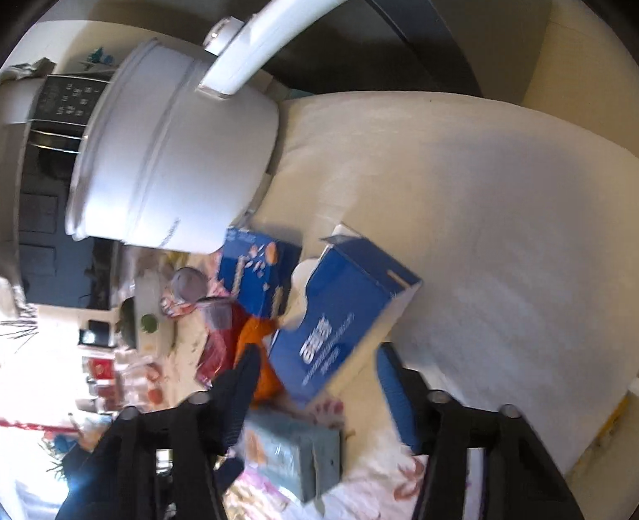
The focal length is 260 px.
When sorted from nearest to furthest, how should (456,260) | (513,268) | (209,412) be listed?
(209,412) → (513,268) → (456,260)

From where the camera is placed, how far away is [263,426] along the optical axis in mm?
135

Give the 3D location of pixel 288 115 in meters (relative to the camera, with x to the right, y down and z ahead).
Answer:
(-0.032, -0.152, 0.240)

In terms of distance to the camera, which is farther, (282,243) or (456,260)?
(282,243)

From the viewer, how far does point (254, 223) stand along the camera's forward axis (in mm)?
243

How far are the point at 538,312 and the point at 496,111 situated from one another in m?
0.10

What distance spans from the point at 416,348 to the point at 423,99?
151 millimetres

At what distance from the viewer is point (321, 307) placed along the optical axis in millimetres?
133

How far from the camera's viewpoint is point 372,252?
0.14 m

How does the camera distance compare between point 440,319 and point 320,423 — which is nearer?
point 440,319

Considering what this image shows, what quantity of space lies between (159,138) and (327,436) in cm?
23.0

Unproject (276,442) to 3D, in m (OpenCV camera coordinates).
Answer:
(-0.025, 0.104, 0.119)

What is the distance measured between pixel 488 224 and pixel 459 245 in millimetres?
18

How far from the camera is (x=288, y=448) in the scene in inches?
4.44

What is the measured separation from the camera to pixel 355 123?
0.17 m

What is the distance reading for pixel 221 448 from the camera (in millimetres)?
59

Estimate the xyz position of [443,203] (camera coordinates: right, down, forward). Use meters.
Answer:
(0.063, -0.030, 0.117)

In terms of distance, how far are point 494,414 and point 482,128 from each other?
134 millimetres

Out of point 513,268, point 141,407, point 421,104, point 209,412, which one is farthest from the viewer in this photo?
point 141,407

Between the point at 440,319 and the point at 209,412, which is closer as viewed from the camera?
the point at 209,412

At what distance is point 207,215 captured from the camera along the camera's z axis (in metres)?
0.21

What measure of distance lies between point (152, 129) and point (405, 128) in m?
0.18

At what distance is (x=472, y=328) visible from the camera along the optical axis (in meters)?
0.10
